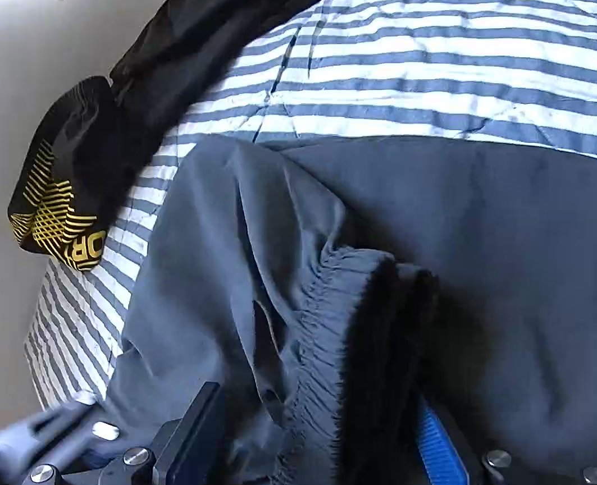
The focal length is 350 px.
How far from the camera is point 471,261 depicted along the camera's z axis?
0.11 metres

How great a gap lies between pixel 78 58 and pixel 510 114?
0.63 meters

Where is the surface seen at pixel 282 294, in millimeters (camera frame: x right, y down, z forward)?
(-5, 17, 113)

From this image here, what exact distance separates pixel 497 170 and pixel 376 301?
7.6cm

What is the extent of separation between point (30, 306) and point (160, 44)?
475 millimetres

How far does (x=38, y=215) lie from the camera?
319mm

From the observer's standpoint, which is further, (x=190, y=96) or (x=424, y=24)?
(x=190, y=96)

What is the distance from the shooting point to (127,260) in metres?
0.28

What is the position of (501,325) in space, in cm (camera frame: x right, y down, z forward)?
(7.1, 2.7, 10.3)

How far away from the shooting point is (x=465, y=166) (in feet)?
0.41

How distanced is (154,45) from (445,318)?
0.39 meters

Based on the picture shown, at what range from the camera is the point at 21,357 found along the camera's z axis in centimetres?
44.0

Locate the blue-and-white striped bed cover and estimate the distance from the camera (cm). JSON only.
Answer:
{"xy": [483, 55], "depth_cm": 14.6}

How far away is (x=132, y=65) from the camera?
1.126 feet

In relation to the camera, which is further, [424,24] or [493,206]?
[424,24]

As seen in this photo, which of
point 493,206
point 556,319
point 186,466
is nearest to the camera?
point 186,466

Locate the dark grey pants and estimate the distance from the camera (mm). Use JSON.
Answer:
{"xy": [566, 245], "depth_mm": 97}

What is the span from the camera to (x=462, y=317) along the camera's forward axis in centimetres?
11.1

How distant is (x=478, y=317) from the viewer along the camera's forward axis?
0.356ft
